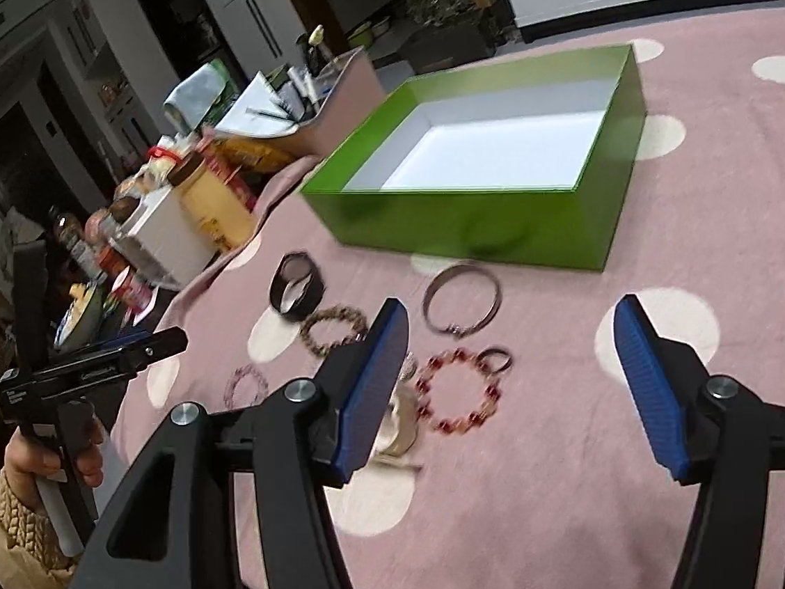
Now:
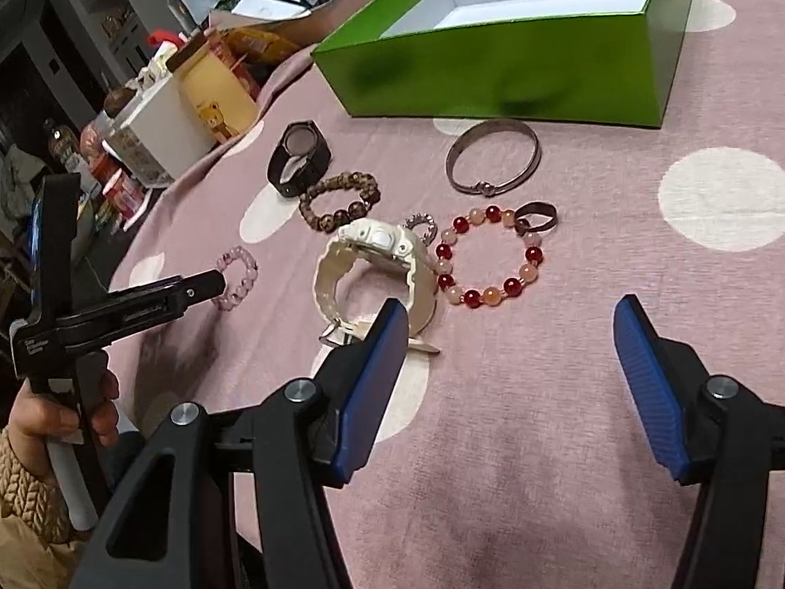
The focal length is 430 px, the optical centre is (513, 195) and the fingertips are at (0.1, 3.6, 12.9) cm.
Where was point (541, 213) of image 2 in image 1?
[499, 354]
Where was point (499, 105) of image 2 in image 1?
[466, 249]
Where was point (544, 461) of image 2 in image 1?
[507, 551]
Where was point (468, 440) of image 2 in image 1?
[448, 536]
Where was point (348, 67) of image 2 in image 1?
[334, 202]
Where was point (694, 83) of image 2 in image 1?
[638, 221]
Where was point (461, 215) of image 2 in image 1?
[435, 355]
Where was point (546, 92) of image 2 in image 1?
[505, 238]
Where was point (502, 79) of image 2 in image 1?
[468, 224]
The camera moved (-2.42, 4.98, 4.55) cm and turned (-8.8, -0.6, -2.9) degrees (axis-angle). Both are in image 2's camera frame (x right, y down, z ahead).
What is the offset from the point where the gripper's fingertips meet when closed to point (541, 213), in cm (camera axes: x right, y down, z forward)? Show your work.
Same point in image 1: (499, 354)
Lens distortion: too large to triangulate
Depth by eye ~ 22.3 cm
Right of the camera = (x - centre x) * depth / focal length = (541 - 513) * 22.3 / 430 = 1.5 cm
Down from the camera = (y - centre y) * depth / focal length = (213 - 195) * 22.3 / 430 = 0.9 cm
From the fingertips = (right, down, depth) - fingertips = (1.5, 0.9, 22.3) - (0.1, 3.6, 12.9) = (1.4, -2.7, 9.4) cm
Would closing now pinch that exact spot? no
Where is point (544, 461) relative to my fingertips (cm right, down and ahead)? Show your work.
Same point in image 1: (507, 551)
Lens distortion: too large to triangulate
Depth by eye ~ 13.9 cm
Right of the camera ~ 1.2 cm
Down from the camera ~ 10.0 cm
From the fingertips = (right, down, depth) - fingertips = (1.2, 10.0, 13.9) - (0.1, 3.6, 12.9) = (1.1, 6.4, 1.0) cm
Would closing now pinch that exact spot? no
